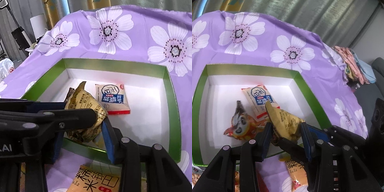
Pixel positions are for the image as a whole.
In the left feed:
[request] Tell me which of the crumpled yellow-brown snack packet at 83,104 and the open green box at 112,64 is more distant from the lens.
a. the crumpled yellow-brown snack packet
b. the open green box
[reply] b.
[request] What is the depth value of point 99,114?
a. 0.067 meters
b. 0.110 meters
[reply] b.
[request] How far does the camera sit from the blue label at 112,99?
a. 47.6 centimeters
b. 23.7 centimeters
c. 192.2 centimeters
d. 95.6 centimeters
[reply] b.
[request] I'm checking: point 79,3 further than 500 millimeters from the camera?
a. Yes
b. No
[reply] a.
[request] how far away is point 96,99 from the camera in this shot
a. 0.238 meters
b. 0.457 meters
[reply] a.
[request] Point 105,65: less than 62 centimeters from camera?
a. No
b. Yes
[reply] b.
